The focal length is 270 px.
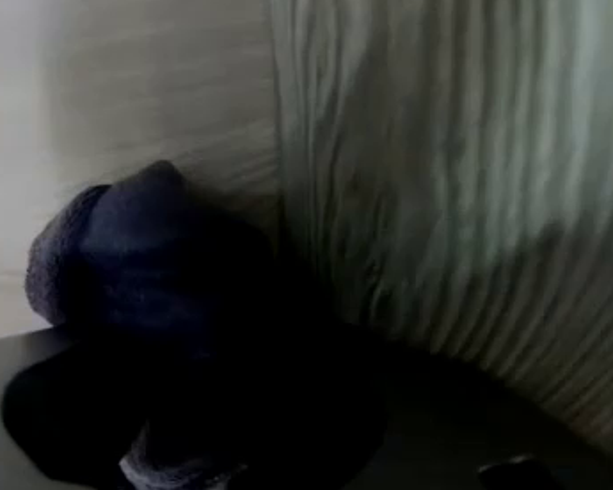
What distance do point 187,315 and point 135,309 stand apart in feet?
0.06

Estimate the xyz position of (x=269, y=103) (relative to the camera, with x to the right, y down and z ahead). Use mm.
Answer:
(-10, -46, 81)

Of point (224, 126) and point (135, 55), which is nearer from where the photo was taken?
point (135, 55)

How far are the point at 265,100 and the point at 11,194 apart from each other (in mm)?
92

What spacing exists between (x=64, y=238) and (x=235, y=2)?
99 mm

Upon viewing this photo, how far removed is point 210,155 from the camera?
0.262ft

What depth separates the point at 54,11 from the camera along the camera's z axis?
0.03 meters

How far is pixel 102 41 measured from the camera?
4.3 cm

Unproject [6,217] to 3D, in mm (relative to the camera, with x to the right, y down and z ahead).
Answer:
(-95, -3, 52)

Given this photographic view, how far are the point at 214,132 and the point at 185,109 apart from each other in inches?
0.48

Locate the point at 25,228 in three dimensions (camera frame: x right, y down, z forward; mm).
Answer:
(-91, 0, 58)

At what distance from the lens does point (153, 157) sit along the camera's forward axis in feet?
0.23

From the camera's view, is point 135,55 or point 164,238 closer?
point 135,55

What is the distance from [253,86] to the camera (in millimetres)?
75

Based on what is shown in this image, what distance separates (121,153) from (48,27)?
0.146 feet

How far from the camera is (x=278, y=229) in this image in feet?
0.39

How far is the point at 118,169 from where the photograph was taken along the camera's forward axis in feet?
0.22

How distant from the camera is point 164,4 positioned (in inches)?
1.87

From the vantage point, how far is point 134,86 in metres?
0.06
